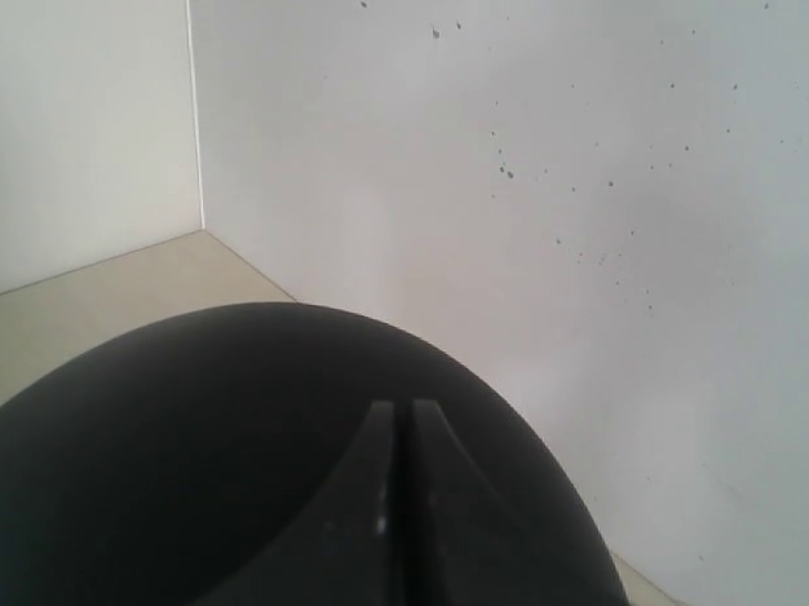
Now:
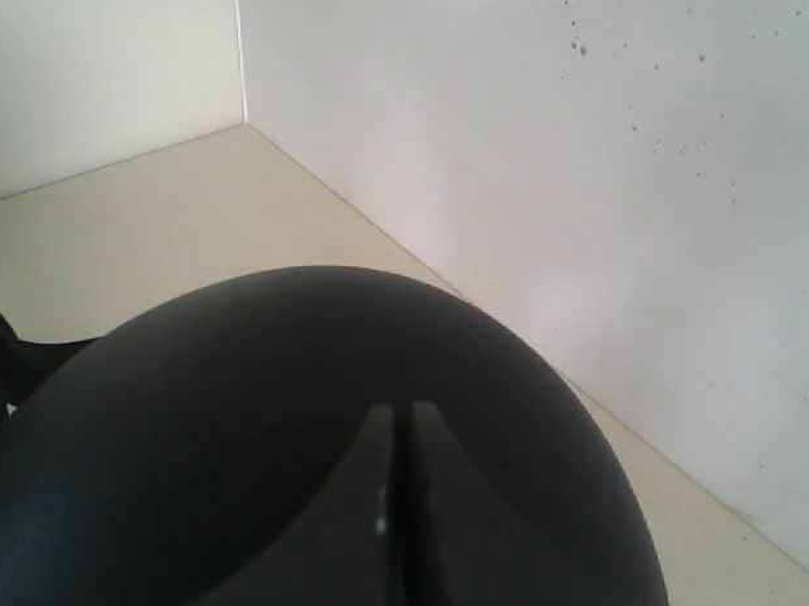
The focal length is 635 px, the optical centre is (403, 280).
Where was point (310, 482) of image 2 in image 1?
moved
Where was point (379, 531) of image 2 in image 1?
on the gripper
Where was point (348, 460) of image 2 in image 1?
on the gripper
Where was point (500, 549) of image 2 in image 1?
on the gripper
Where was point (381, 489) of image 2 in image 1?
on the gripper
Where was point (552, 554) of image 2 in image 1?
on the gripper
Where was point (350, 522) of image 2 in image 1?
on the gripper
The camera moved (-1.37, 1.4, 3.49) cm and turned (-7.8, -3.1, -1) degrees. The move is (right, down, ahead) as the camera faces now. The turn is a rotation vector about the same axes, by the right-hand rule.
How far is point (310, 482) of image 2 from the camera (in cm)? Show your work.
Same point in image 1: it moved, so can't triangulate
Depth by eye ~ 13.2 cm
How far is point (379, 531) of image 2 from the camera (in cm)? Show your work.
Same point in image 1: it moves with the camera, so can't triangulate
Depth by eye ~ 7.6 cm
